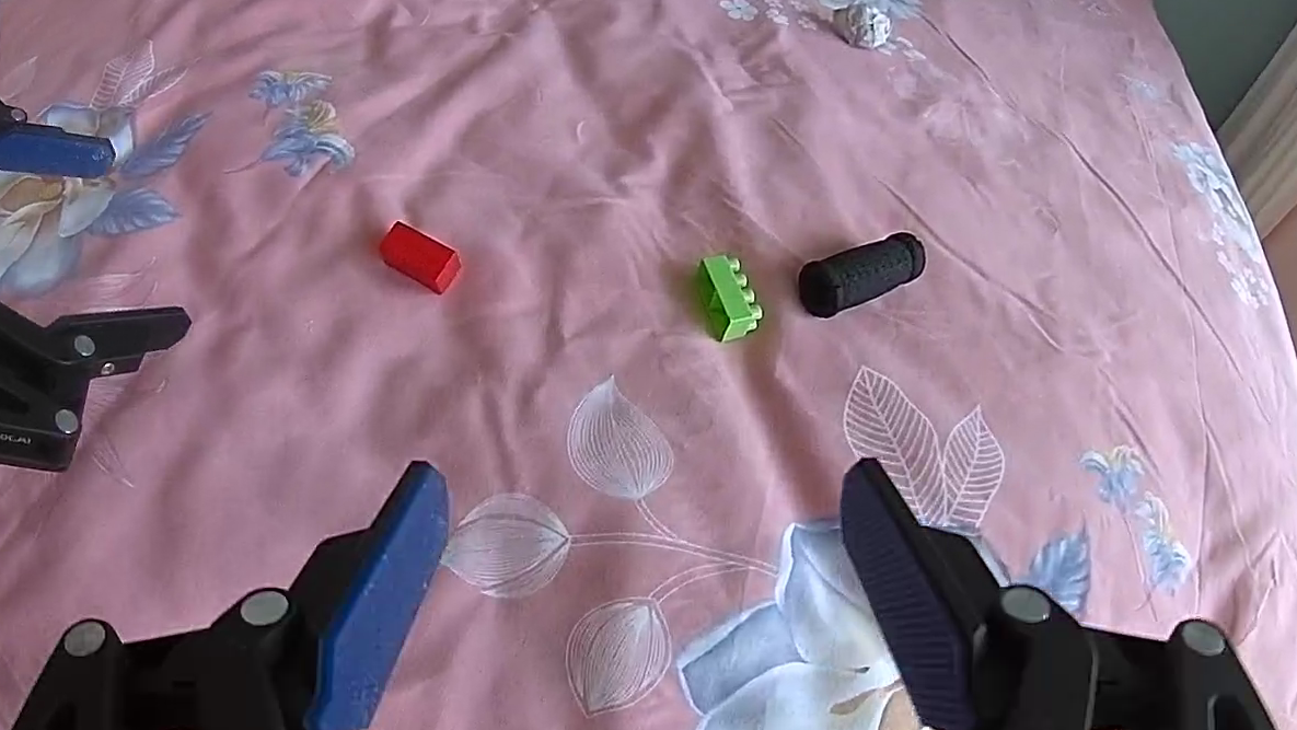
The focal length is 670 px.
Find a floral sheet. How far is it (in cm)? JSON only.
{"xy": [524, 10], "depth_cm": 52.7}
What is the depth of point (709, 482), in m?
0.306
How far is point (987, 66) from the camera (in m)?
0.640
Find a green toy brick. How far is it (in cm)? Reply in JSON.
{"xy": [731, 306], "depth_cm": 35.5}
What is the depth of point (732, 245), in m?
0.398
